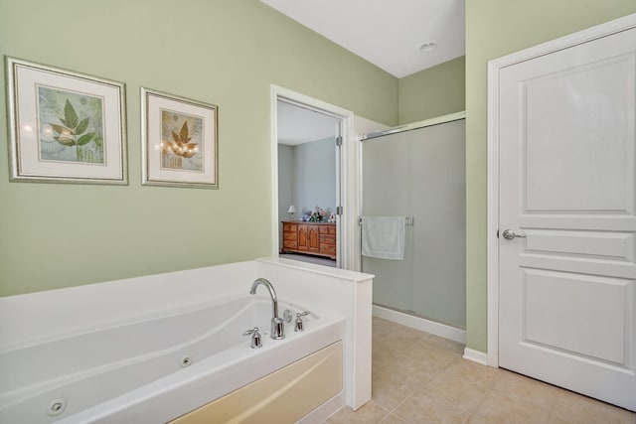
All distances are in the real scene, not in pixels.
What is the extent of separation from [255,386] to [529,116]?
217 centimetres

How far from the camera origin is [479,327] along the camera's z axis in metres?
2.12

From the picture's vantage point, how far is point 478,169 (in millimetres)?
2113

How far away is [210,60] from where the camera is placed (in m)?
2.00

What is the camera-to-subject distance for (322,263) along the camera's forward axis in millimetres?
5688

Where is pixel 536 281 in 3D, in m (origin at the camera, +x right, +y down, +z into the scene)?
(1.37, 0.44, 1.87)

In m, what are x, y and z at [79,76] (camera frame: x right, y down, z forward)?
(-1.21, -0.69, 1.51)

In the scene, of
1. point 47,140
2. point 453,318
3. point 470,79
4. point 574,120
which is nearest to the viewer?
point 47,140

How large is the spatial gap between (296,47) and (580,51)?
1933 millimetres

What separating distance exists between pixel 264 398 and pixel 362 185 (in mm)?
2290

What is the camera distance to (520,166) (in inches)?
75.3

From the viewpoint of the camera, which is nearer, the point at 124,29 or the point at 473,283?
the point at 124,29

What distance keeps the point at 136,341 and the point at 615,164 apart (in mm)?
2740

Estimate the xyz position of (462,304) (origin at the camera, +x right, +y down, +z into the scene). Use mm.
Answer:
(1214, 776, 2496)

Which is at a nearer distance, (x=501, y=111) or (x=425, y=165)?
(x=501, y=111)

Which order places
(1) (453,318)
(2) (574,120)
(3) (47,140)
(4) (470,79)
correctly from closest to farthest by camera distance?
(3) (47,140), (2) (574,120), (4) (470,79), (1) (453,318)

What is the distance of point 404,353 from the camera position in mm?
2289

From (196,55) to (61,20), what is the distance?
2.19 ft

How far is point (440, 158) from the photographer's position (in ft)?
8.64

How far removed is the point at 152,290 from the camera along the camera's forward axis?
175cm

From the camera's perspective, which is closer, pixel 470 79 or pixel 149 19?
pixel 149 19

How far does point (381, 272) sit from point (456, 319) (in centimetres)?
82

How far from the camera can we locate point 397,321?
2928mm
